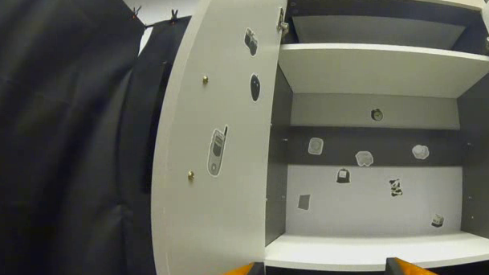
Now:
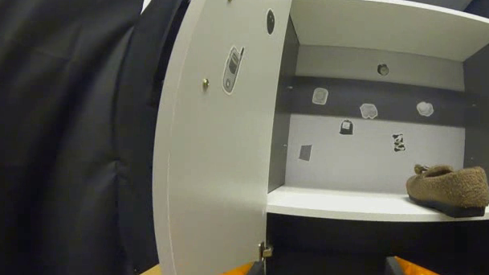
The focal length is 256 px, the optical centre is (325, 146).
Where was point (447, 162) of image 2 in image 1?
[445, 203]
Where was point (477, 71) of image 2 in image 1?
[470, 109]
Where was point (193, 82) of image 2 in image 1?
[178, 173]
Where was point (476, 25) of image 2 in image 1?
[466, 63]
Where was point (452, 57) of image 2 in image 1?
[445, 95]
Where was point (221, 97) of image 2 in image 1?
[207, 182]
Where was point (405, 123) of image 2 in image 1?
[401, 168]
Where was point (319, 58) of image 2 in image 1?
[313, 106]
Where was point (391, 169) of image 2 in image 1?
[389, 214]
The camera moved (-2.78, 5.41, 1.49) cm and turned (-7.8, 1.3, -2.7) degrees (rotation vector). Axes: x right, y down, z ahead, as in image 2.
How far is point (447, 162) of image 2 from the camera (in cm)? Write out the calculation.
Same point in image 1: (445, 203)
Lens distortion: too large to triangulate
Estimated depth ≈ 71.9 cm
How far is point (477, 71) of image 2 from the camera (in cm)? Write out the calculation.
Same point in image 1: (470, 109)
Lens distortion: too large to triangulate
Estimated depth ≈ 61.0 cm
